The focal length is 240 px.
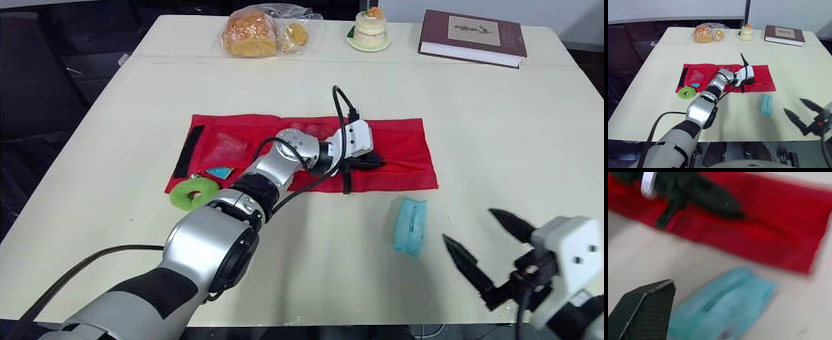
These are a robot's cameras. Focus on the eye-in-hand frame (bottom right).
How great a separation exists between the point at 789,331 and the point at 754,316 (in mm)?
35

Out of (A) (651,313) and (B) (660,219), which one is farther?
(B) (660,219)

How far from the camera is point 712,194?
12.10 inches

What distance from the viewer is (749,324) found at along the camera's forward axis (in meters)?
0.21

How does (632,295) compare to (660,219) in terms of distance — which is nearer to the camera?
(632,295)

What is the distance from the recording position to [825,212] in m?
0.32

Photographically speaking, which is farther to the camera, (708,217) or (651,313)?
(708,217)

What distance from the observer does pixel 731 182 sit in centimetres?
37.6

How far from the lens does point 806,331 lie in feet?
0.70

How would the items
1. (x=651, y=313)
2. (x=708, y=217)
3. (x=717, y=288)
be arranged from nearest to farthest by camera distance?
1. (x=651, y=313)
2. (x=717, y=288)
3. (x=708, y=217)

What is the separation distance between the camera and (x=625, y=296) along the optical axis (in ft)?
0.25

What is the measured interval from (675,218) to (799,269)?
0.17 m

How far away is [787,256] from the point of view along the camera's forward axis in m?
0.27

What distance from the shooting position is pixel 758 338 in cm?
21.3

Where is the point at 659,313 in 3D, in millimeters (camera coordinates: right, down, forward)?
(-20, 19, 81)

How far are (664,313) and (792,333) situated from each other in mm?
162

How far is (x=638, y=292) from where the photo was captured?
0.08 metres

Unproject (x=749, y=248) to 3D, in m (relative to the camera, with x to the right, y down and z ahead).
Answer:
(0.035, -0.008, 0.279)

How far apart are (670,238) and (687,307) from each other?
0.413 feet

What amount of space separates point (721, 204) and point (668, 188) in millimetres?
67

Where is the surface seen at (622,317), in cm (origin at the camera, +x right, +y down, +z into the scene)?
(-2.6, 1.7, 6.5)

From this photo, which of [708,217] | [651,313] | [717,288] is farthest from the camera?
[708,217]
